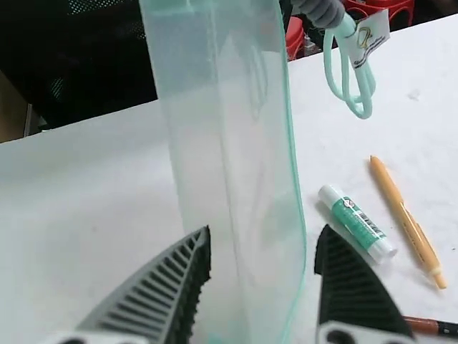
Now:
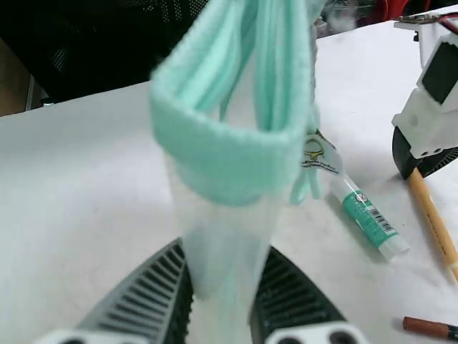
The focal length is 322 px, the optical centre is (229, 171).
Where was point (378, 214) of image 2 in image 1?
[366, 218]
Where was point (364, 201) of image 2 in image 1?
[352, 206]
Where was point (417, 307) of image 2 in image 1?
[408, 306]
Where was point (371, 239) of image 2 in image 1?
[359, 242]
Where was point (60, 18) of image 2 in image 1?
[57, 49]
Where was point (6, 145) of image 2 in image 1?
[6, 170]
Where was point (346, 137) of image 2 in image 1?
[333, 148]
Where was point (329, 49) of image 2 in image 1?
[314, 67]
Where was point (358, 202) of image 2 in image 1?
[346, 208]
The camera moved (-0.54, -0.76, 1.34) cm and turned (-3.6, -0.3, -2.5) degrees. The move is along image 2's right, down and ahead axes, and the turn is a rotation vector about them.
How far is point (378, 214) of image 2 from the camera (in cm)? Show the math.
Match in image 1: (366, 218)
Lens distortion: small
Corrected for the turn = (366, 218) rotated by (3.6, 0.3, 2.5) degrees = (365, 204)
Disparity in x = 365 - 378 = -13 px
Pixels from centre = 365 - 229 = 136 px
Depth = (focal length * move right - pixels from centre * move ahead) / disparity = (322 * (-0.54) - 136 * 1.34) / (-13) = (-173.88 - 182.24) / (-13) = -356.12 / (-13) = 27.4 cm
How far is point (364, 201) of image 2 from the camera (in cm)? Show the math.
Match in image 1: (352, 206)
Lens distortion: small
Corrected for the turn = (352, 206) rotated by (3.6, 0.3, 2.5) degrees = (352, 191)
Disparity in x = 352 - 364 = -12 px
Pixels from centre = 352 - 229 = 123 px
Depth = (focal length * move right - pixels from centre * move ahead) / disparity = (322 * (-0.54) - 123 * 1.34) / (-12) = (-173.88 - 164.82) / (-12) = -338.7 / (-12) = 28.2 cm
